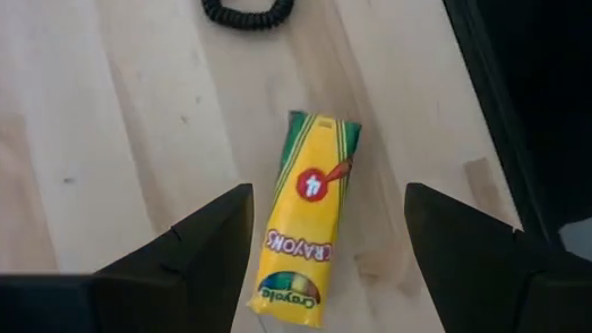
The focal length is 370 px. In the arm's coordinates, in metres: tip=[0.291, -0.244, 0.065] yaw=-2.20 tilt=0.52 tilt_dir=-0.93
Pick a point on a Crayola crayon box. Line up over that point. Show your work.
Crayola crayon box: at (309, 221)
Going straight down, the gripper lands at: (300, 193)
Offset right in the picture ≈ 0.004 m
Offset up in the picture ≈ -0.012 m
Picture right, in the arm's axes = (cos(yaw), sin(yaw)) = (cos(-2.20), sin(-2.20)) = (-0.589, -0.808)
Picture up, in the arm's axes = (-sin(yaw), cos(yaw)) = (0.808, -0.589)
Move = offset right * picture right + offset up * picture up = 0.004 * (-0.589, -0.808) + (-0.012) * (0.808, -0.589) = (-0.012, 0.004) m
Goal = tip + move = (0.291, -0.244) + (-0.012, 0.004) = (0.279, -0.240) m
Distance to move = sqrt((-0.012)^2 + 0.004^2) = 0.013 m
Lined up before the move (within 0.02 m)? 0.013 < 0.02, so yes
